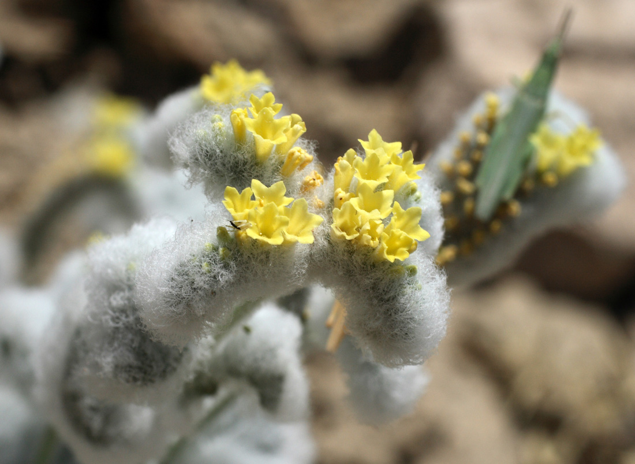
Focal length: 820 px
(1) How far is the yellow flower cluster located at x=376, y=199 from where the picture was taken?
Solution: About 0.121m.
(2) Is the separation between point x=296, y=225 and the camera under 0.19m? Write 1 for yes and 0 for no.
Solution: 1
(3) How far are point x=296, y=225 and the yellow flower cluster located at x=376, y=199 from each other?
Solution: About 0.013m.
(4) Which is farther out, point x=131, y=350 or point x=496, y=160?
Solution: Point x=496, y=160.
